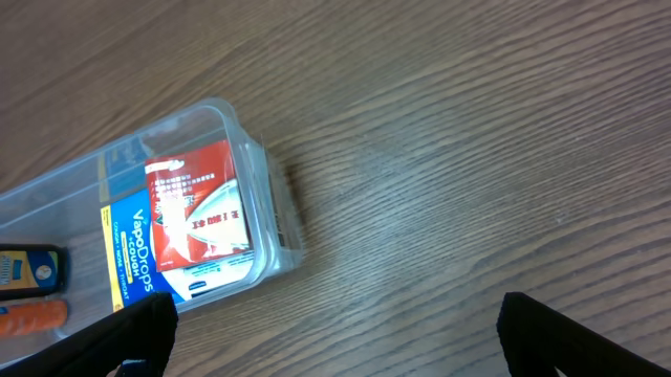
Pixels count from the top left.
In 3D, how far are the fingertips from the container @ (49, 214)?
34.4 centimeters

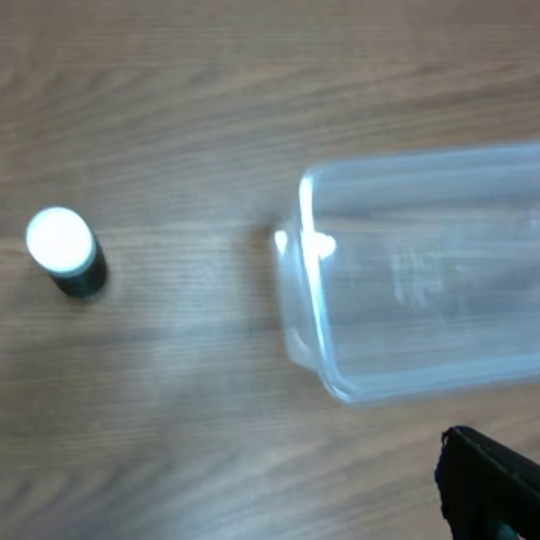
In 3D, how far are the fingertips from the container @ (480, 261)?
36.1 centimeters

